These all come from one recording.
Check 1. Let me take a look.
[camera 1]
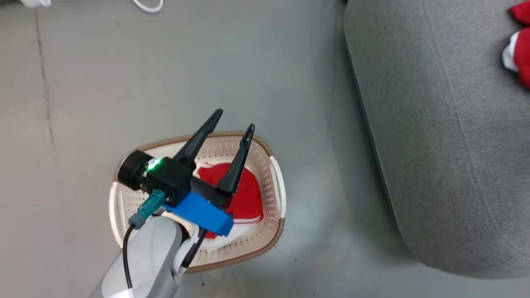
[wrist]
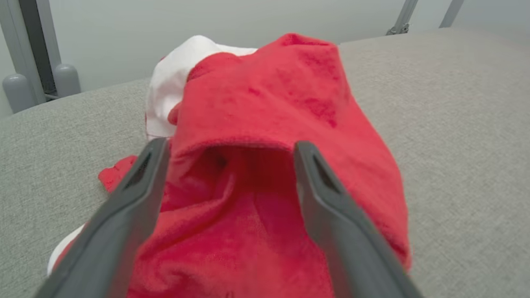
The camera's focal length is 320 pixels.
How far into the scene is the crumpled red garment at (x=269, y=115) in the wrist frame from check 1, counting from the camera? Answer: ~5 inches
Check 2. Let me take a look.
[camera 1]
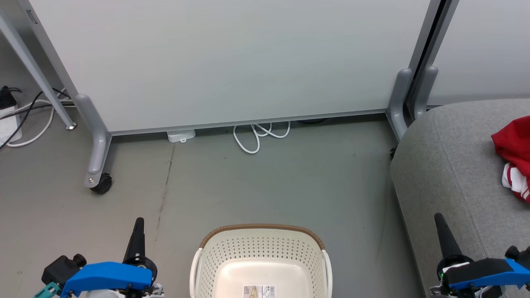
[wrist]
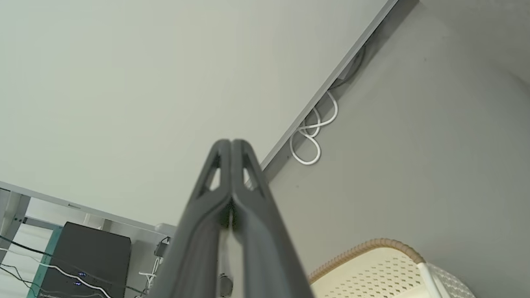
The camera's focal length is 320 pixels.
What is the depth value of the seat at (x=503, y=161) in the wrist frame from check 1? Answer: ~12 inches
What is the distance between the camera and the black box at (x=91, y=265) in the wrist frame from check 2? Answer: ~74 inches
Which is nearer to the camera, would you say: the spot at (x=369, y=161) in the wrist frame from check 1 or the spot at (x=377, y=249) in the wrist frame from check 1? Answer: The spot at (x=377, y=249) in the wrist frame from check 1
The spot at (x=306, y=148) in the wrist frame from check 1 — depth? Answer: ~4 inches
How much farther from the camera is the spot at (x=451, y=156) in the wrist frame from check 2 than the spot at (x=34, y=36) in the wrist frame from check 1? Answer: 3 inches
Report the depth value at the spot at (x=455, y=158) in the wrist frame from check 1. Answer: ~11 inches
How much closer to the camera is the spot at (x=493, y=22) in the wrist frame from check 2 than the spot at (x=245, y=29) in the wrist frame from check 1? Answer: 18 inches
